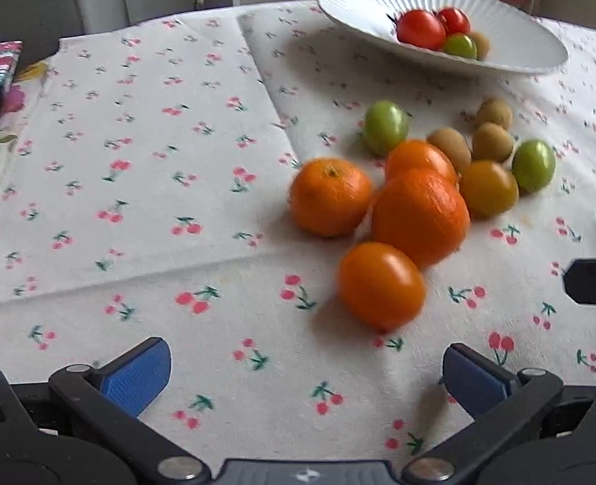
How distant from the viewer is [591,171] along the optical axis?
241 millimetres

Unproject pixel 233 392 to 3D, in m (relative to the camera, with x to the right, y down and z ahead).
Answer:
(-0.024, 0.054, 0.148)

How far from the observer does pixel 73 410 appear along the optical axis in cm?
7.5

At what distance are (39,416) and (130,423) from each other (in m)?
0.031

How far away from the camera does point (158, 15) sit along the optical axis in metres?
1.082

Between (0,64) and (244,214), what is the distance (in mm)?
285

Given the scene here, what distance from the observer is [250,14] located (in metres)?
0.380

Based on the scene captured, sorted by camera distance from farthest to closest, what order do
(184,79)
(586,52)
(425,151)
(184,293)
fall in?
(586,52)
(184,79)
(425,151)
(184,293)

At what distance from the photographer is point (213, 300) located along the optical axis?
0.174 m

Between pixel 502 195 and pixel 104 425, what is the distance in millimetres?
194

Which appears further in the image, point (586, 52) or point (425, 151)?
point (586, 52)

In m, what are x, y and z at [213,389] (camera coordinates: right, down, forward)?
(-0.031, 0.054, 0.148)

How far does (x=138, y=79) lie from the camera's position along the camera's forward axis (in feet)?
0.998

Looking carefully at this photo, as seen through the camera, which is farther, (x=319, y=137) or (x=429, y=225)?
(x=319, y=137)

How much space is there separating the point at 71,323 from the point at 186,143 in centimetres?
12.9

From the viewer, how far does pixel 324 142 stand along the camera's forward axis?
9.65 inches

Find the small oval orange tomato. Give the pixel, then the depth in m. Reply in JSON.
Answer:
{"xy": [382, 285], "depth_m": 0.151}

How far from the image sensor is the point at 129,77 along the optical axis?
310mm
